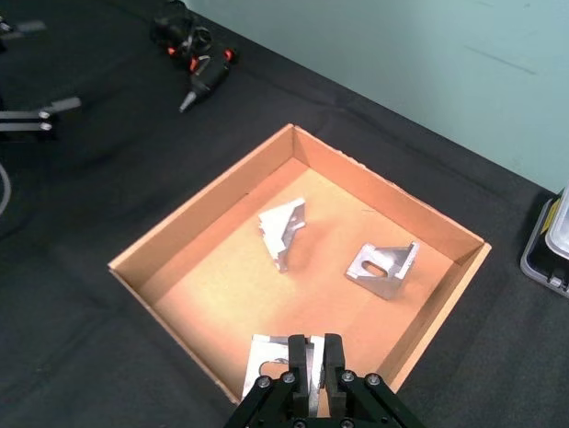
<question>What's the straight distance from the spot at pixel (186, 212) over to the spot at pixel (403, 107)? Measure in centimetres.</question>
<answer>57.1 centimetres</answer>
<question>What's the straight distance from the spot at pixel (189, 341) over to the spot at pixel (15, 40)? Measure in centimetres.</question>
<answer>48.8 centimetres</answer>
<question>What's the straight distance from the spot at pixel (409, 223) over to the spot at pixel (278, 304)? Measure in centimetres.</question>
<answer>13.3 centimetres</answer>
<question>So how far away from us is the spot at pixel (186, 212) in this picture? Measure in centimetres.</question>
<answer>28.8 centimetres</answer>
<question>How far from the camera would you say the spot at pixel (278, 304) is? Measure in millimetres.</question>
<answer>281 millimetres</answer>
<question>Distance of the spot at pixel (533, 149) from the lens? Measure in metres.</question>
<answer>0.595 metres</answer>
